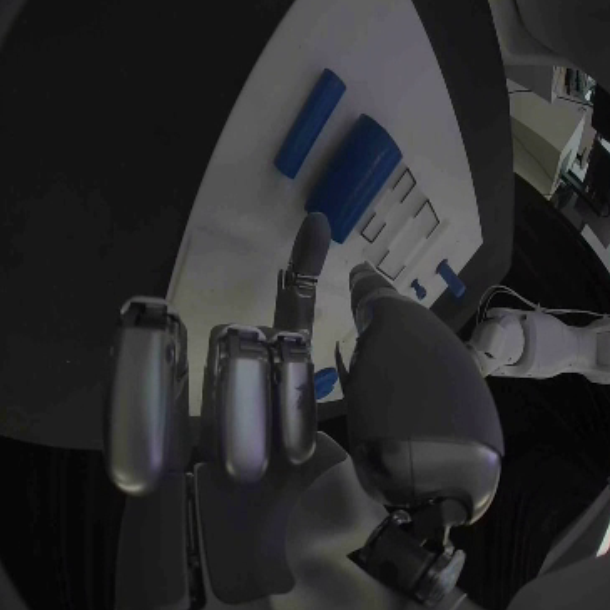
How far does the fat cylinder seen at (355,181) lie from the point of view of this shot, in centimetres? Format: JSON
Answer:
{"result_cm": 11.6}
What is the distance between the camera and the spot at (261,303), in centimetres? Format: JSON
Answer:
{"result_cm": 18.5}
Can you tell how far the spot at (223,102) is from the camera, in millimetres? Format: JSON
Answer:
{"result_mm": 90}
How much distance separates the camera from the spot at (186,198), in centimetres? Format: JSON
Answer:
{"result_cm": 11.4}
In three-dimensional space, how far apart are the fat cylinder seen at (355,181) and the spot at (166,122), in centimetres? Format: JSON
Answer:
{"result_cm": 10.3}
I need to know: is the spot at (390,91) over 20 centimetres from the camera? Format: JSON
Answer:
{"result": false}
